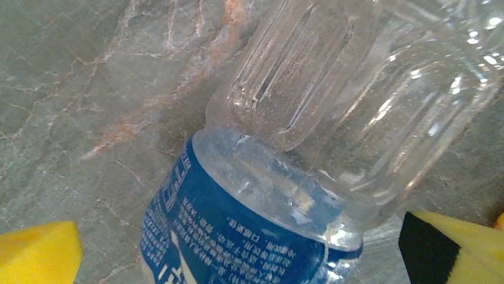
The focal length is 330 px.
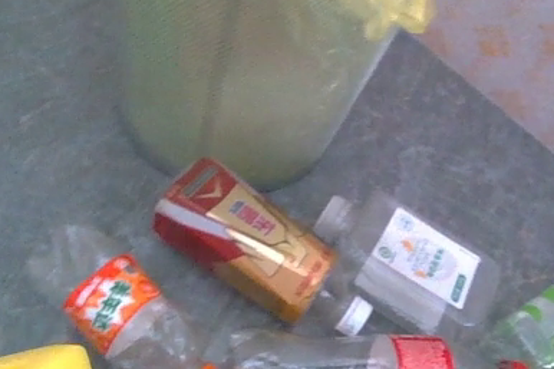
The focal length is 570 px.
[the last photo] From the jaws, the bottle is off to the left as seen in the photo.
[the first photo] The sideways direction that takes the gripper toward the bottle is right.
